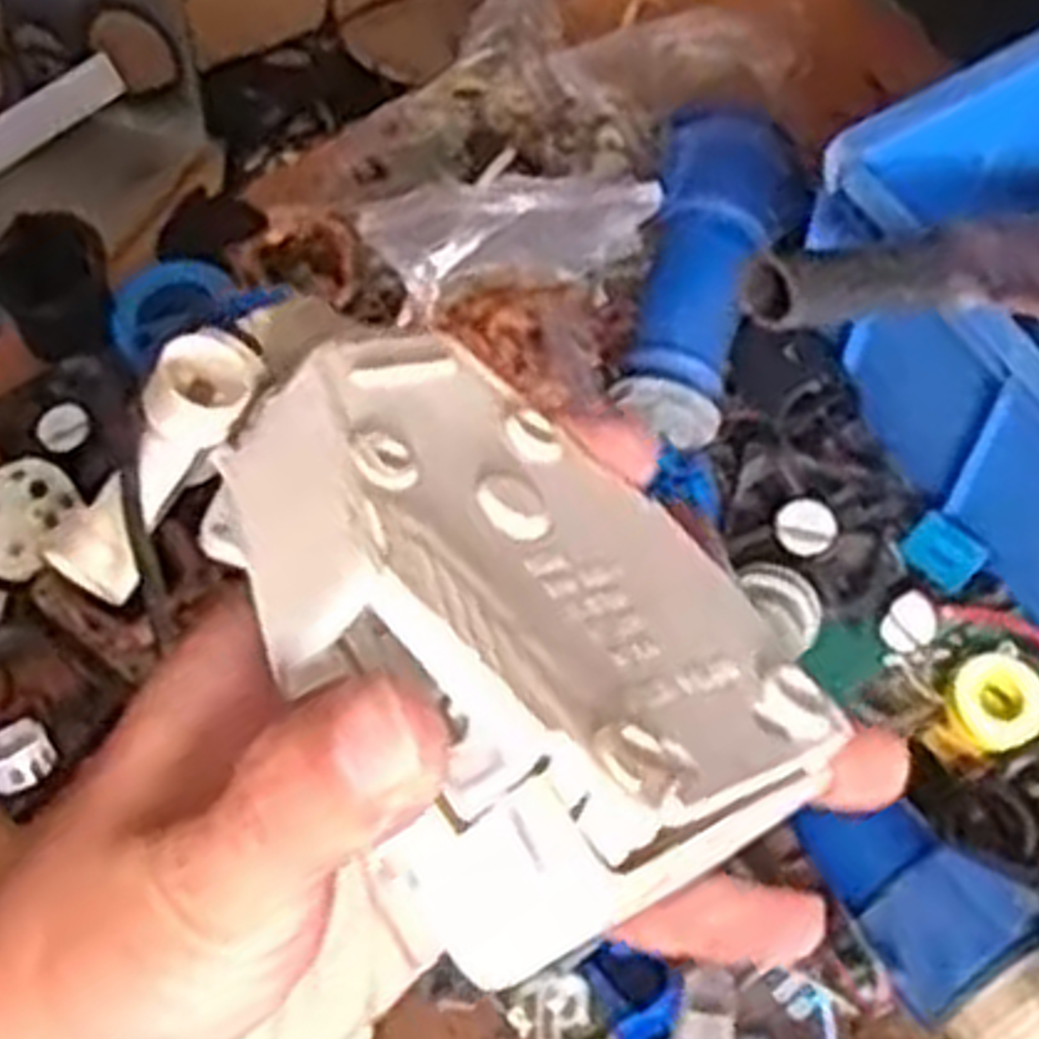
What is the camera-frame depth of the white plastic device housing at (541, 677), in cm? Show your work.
Edge pixels: (311, 350), (688, 886)
True size across the view ≈ 9.7 cm
Size in the image = √((688 − 311)² + (886 − 350)²) = 655 px
Focal length ≈ 1790 px
Depth = focal length × true size / size in the image = 1790 × 9.7 / 655 = 26.5 cm
